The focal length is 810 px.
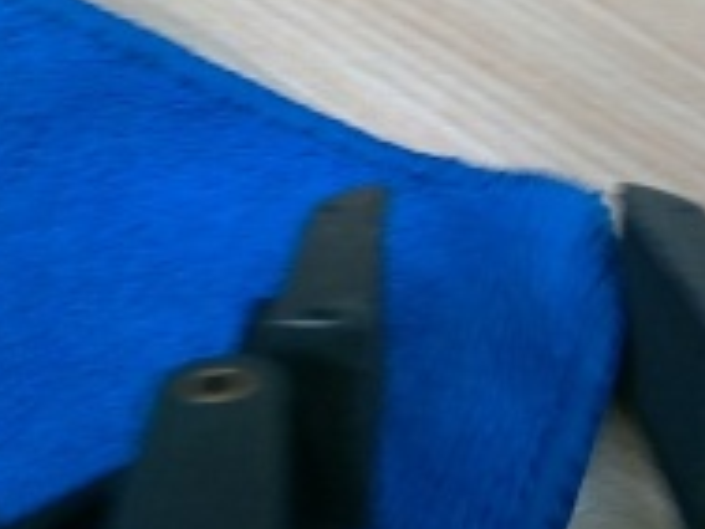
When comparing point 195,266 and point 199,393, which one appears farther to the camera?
point 195,266

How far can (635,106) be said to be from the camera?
4.76 inches

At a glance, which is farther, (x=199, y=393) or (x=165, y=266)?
(x=165, y=266)

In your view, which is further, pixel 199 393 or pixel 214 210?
pixel 214 210

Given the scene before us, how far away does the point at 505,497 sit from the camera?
84 mm

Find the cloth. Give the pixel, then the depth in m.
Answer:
(20, 370), 0.098 m

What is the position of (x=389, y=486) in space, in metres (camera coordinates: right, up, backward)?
(0.004, -0.023, -0.087)

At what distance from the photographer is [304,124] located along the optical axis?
10.6cm

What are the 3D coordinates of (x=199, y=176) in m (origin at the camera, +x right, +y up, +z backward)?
(-0.019, 0.011, -0.103)

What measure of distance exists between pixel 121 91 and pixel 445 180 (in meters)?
0.04

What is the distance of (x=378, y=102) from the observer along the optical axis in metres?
0.13

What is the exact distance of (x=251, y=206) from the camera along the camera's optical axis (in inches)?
3.97

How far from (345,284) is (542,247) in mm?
29

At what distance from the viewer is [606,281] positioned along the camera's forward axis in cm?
9.0

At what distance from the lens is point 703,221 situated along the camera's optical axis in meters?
0.08

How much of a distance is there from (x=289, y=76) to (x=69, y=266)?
4.9 centimetres

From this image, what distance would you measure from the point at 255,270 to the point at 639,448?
0.05 metres

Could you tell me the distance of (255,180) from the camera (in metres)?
0.10
